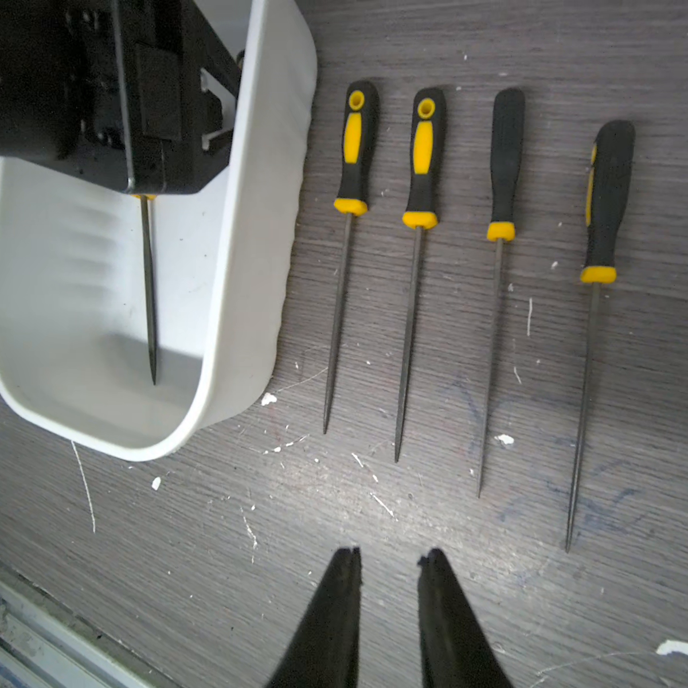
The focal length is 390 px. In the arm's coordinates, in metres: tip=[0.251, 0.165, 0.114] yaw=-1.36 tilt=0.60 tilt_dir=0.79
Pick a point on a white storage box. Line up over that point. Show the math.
White storage box: pixel (66, 350)
Going straight down, the gripper lands at: (470, 463)
Error right in the image: about -0.243 m
Error up in the image: about 0.052 m
Image right, in the arm's axes = (cos(yaw), sin(yaw)) = (cos(-1.36), sin(-1.36)) = (0.209, -0.978)
Image up, in the arm's axes = (-sin(yaw), cos(yaw)) = (0.978, 0.209)
Move = error right * image right + error up * image up = -0.243 * (0.209, -0.978) + 0.052 * (0.978, 0.209) = (0.000, 0.249) m
New position = tip + move = (0.251, 0.165) + (0.000, 0.249) = (0.251, 0.414) m
Distance to move = sqrt(0.000^2 + 0.249^2) = 0.249 m
Lined up to begin with (within 0.02 m)? 0.249 >= 0.02, so no
